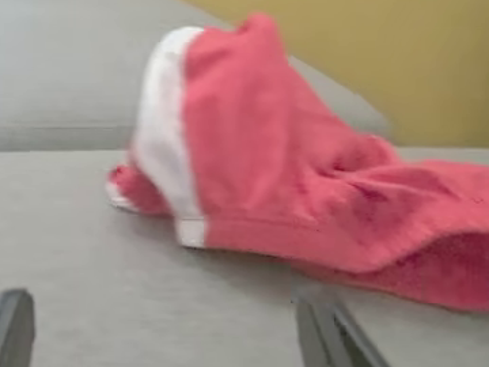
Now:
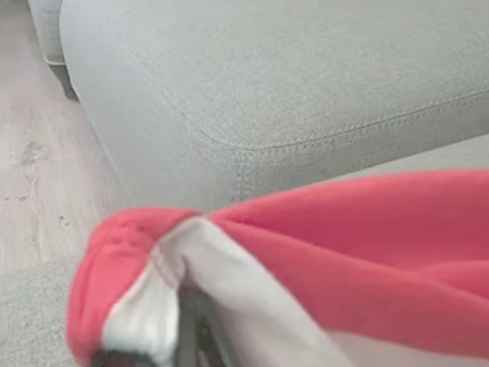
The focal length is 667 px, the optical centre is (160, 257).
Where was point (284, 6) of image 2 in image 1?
[58, 17]
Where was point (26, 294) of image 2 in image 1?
out of view
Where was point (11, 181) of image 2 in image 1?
out of view
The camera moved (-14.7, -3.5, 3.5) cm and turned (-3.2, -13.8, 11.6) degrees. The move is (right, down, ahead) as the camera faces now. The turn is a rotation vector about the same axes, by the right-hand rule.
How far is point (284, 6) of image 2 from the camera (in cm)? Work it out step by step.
Match in image 1: (58, 17)
Lens distortion: small
With the camera's turn undone = (58, 17) rotated by (3.2, 13.8, -11.6) degrees = (168, -12)
Disparity in x = 168 - 284 = -116 px
Pixels from centre = 168 - 160 = 8 px
Depth = (focal length * move right - pixels from centre * move ahead) / disparity = (667 * (-14.7) - 8 * 3.5) / (-116) = (-9804.9 - 28) / (-116) = -9832.9 / (-116) = 84.8 cm
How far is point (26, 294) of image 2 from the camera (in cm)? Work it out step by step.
Match in image 1: out of view, so can't triangulate
Estimated depth ≈ 38.2 cm
